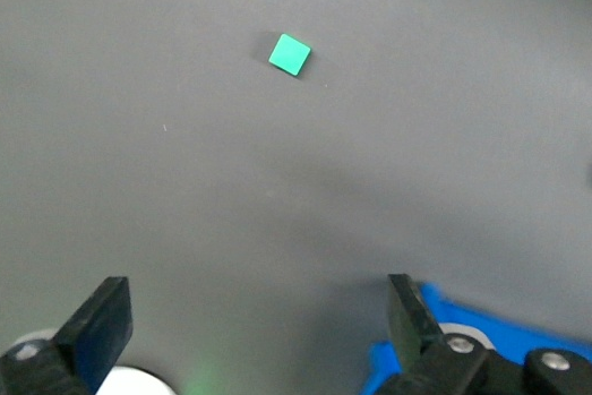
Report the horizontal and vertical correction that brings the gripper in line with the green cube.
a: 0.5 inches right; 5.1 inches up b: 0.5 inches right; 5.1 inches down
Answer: a
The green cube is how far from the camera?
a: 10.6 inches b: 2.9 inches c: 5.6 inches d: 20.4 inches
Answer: d
